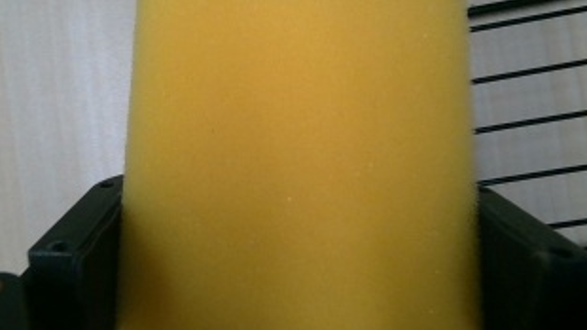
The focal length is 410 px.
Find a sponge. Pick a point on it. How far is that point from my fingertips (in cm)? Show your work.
Where the fingertips would meet: pixel (278, 190), depth ~ 11.2 cm
Sponge: pixel (300, 175), depth ~ 6.7 cm
Ahead = object depth - fingertip depth = 6.7 - 11.2 = -4.5 cm
Right of the fingertips ~ 0.0 cm
Down from the fingertips ~ -0.5 cm
Straight-line distance = sqrt(ahead**2 + right**2 + down**2) = sqrt((-4.5)**2 + 0.0**2 + (-0.5)**2) = 4.5 cm
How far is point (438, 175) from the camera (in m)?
0.068
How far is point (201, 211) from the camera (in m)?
0.068
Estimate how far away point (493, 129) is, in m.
0.173
